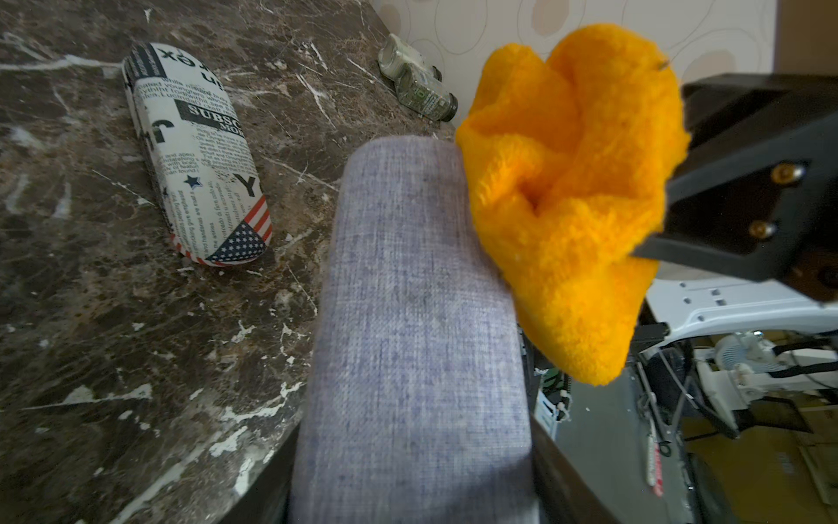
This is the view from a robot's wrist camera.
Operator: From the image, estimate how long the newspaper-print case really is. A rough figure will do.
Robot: 0.16 m.
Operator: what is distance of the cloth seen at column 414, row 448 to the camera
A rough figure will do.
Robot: 0.07 m.
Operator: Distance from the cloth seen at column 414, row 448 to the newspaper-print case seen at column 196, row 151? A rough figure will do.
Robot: 0.22 m.
